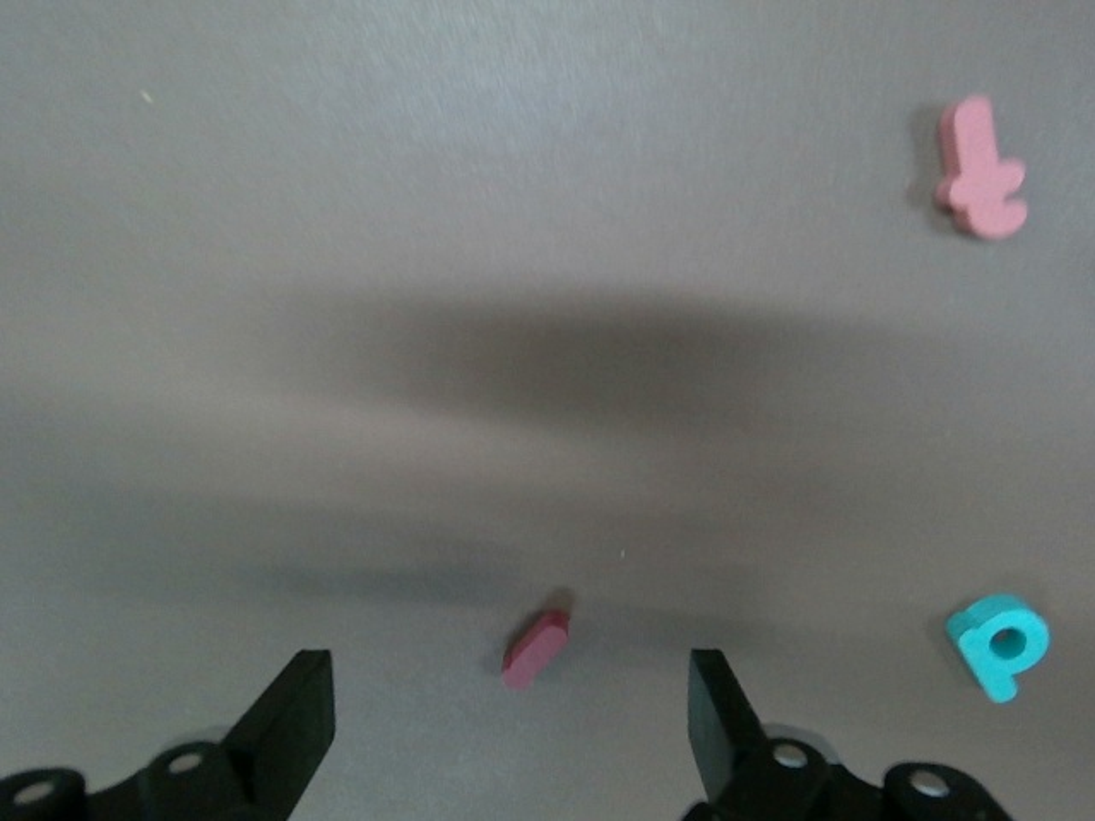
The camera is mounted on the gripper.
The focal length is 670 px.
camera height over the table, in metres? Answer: 0.174 m
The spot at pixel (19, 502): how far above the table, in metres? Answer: 0.000 m
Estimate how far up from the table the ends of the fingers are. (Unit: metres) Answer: 0.039 m
